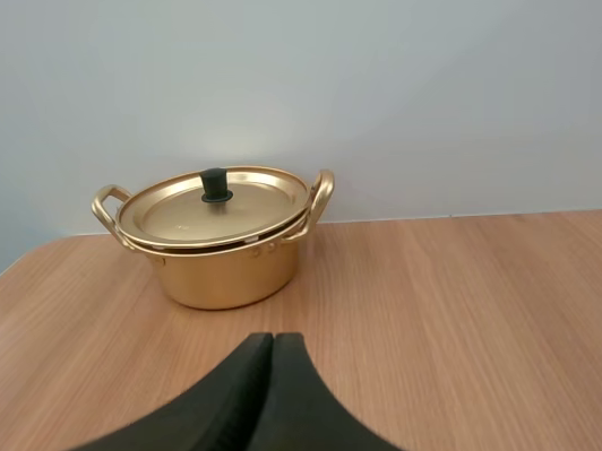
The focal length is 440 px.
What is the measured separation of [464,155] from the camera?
45.4 centimetres

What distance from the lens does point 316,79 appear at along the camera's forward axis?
429 mm

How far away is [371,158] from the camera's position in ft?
1.521

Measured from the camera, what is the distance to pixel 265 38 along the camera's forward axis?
41.5 centimetres

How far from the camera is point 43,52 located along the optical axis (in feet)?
1.428

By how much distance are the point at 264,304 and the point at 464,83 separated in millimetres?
283

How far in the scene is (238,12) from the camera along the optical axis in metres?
0.406

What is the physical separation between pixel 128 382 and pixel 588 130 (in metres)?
0.479

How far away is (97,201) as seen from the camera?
1.248 ft

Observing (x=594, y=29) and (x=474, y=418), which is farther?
(x=594, y=29)

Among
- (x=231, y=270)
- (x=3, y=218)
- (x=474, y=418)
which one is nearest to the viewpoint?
(x=474, y=418)

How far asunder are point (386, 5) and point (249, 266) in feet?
0.857

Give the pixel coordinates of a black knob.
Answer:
(215,184)

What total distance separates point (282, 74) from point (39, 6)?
0.743ft

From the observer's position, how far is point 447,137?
446 mm

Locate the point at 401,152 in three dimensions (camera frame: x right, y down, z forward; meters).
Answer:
(0.105, -0.077, 0.458)

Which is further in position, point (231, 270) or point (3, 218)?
point (3, 218)

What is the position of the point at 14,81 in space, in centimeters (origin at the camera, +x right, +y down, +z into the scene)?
(-28.3, -14.2, 45.2)

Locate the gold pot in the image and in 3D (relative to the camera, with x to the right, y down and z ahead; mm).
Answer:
(225, 276), at (-58, 40, 345)
